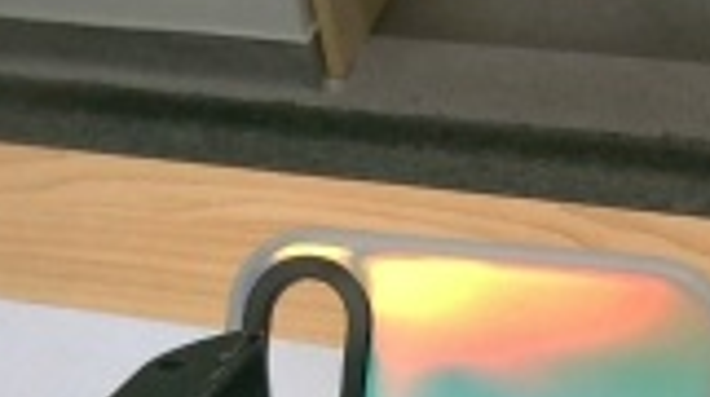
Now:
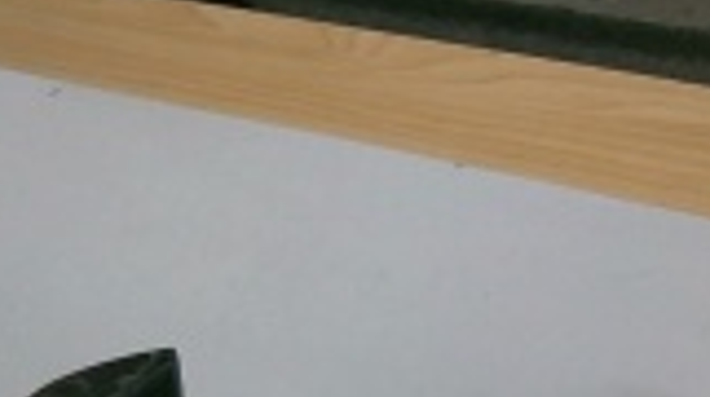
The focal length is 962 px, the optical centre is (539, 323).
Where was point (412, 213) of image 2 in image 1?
out of view
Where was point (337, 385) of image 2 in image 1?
out of view
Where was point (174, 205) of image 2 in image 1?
out of view
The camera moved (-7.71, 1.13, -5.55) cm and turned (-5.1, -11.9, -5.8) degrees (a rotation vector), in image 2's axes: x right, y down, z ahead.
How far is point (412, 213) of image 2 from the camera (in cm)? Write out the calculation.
In image 1: out of view, so can't triangulate
Estimated depth ≈ 36.2 cm
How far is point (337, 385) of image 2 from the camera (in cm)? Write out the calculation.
In image 1: out of view, so can't triangulate
Estimated depth ≈ 31.6 cm
